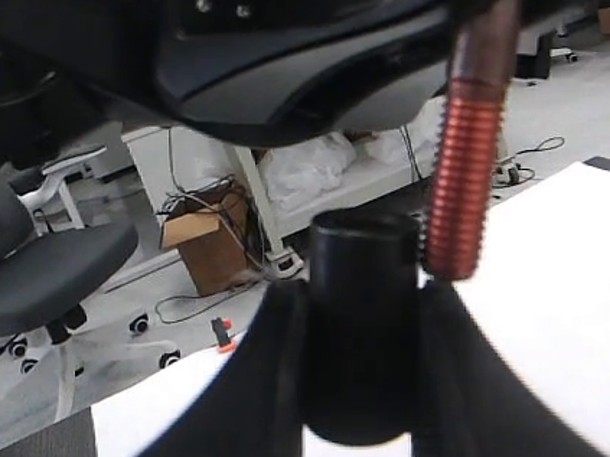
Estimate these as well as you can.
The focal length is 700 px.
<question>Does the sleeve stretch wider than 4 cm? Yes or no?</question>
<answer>no</answer>
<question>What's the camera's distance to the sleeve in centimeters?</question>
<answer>The depth is 10.2 cm.</answer>
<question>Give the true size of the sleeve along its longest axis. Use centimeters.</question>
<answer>Best guess, 3.5 cm.</answer>
